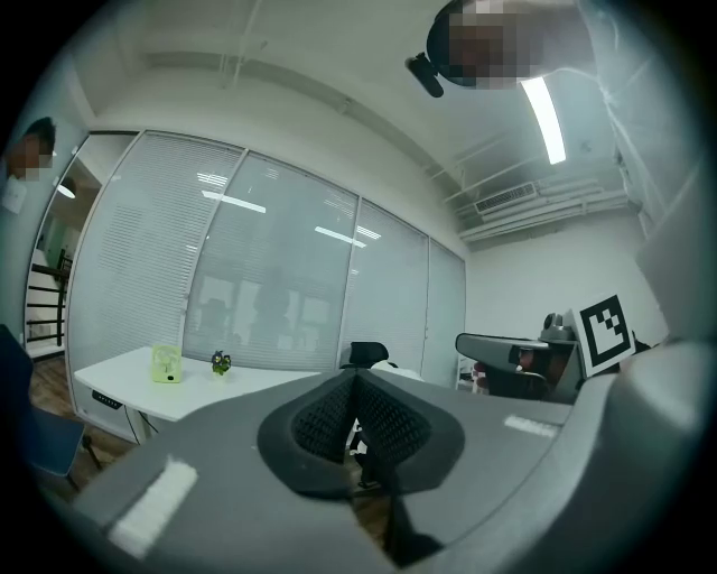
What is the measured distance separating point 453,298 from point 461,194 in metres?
1.741

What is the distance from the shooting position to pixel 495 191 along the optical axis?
2081 mm

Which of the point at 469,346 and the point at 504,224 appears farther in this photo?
the point at 504,224

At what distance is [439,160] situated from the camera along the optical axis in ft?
6.053

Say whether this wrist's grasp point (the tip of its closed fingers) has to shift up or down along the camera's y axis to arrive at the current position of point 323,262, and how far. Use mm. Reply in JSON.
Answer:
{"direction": "up", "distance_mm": 225}

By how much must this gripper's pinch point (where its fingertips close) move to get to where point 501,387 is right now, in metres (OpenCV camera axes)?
(0.159, 0.066, 0.036)

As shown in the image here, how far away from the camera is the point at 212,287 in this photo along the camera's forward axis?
2.733ft

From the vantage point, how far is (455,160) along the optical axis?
1802mm

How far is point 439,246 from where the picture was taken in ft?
7.118

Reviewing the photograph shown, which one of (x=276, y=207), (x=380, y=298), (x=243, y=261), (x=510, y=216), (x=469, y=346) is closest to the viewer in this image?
(x=469, y=346)

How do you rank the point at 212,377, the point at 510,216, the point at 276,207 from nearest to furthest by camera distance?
1. the point at 212,377
2. the point at 276,207
3. the point at 510,216

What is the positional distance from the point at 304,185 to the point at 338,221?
16.19 inches

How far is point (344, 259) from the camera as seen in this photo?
135.4cm

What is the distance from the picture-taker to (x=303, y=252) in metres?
1.173

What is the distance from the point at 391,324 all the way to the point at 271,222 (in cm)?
132.1

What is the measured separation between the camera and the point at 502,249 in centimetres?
225.9

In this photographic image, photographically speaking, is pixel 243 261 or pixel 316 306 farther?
pixel 316 306

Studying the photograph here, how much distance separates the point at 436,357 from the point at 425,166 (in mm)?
2668

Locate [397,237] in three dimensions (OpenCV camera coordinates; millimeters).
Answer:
(401, -512, 1718)

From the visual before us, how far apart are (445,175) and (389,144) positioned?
0.968 meters

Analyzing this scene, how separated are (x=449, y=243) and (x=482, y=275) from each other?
82.4 centimetres

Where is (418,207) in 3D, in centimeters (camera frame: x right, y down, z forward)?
(75.8, -99.3, 198.4)

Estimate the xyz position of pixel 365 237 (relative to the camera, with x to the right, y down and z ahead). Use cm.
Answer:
(6.1, -44.1, 149.7)

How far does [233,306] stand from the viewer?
2.938 feet

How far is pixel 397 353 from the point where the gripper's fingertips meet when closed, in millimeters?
1621

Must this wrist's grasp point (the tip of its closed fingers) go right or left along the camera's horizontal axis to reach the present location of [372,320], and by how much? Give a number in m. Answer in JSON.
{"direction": "right", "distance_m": 0.109}
